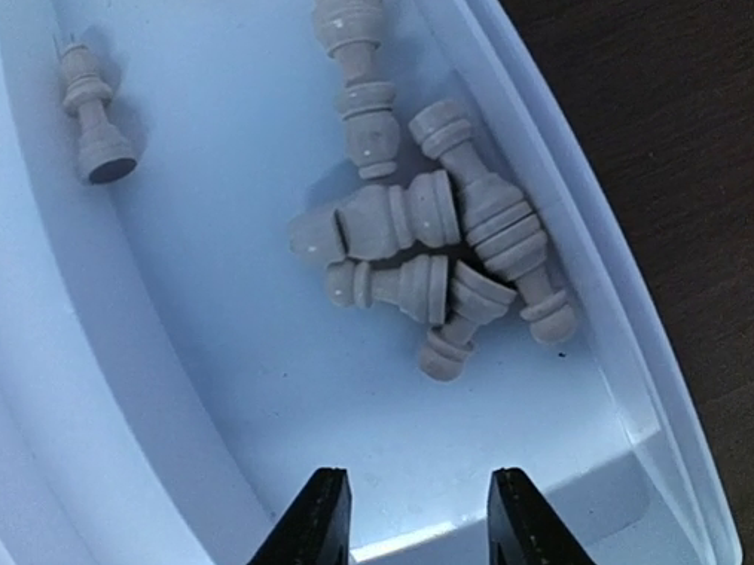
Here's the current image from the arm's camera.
- end effector tip to the white tray at (17, 363) distance: 5.4 inches
